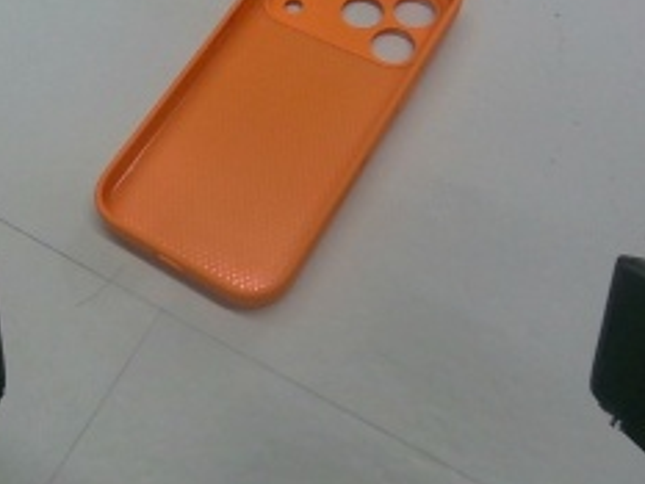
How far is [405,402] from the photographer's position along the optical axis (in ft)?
0.609

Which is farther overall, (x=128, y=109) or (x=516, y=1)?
(x=516, y=1)

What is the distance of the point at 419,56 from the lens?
0.231 meters

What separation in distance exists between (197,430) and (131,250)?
65 mm

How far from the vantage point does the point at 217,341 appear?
7.49 inches

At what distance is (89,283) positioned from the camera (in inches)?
7.71

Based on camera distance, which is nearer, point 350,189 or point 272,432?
point 272,432

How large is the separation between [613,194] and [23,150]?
21.1 centimetres

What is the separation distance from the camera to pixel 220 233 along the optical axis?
0.204 m

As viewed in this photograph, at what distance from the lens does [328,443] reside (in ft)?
0.589

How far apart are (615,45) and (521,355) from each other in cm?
13.0

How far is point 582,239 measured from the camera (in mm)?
210

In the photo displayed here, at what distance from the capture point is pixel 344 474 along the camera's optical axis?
176mm

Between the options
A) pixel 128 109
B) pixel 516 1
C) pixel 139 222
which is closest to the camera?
pixel 139 222

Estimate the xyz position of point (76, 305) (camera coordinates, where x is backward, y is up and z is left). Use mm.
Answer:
(-193, -21, 83)

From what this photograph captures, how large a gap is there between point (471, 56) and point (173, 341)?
0.508ft

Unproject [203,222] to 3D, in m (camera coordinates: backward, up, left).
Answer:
(-0.205, 0.007, 0.042)

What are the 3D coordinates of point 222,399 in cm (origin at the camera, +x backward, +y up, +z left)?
(-18.3, -4.9, 3.1)

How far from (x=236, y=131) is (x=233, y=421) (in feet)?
0.339

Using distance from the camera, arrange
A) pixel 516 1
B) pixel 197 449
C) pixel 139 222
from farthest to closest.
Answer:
pixel 516 1 > pixel 139 222 > pixel 197 449

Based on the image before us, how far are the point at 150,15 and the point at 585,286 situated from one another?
0.634ft

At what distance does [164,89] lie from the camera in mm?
229

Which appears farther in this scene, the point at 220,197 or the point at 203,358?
the point at 220,197
